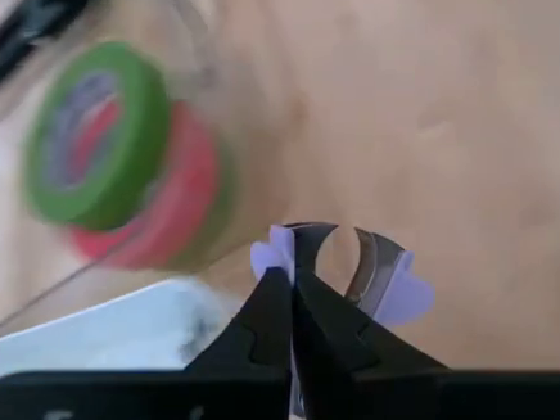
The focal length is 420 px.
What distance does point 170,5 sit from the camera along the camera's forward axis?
14.84 inches

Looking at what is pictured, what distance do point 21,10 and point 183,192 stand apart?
42.4 centimetres

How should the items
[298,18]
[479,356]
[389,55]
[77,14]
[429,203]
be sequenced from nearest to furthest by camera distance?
[479,356]
[429,203]
[389,55]
[298,18]
[77,14]

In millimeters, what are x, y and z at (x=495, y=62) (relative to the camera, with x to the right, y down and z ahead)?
(113, -78, 228)

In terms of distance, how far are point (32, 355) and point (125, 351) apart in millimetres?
61

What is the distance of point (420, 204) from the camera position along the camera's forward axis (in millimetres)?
227

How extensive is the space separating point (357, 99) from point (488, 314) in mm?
141

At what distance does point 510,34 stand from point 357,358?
0.23 m

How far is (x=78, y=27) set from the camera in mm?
448

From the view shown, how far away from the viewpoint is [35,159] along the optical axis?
27.3 centimetres

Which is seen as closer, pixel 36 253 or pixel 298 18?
pixel 298 18

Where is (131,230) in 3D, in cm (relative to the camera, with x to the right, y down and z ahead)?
(-8.8, 1.2, 24.0)

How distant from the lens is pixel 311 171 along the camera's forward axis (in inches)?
10.35

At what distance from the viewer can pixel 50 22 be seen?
0.44 metres

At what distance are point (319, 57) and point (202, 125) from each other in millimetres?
92

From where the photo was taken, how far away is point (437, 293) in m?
0.21

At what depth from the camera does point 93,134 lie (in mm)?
247

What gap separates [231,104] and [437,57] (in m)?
0.14

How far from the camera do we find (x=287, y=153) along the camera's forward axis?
274mm

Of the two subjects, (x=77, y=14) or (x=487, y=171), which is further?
(x=77, y=14)

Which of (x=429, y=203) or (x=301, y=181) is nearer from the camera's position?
(x=429, y=203)

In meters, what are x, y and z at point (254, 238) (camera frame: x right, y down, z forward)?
(-0.017, 0.018, 0.268)

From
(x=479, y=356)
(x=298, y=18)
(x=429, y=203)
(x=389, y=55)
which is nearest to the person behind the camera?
(x=479, y=356)
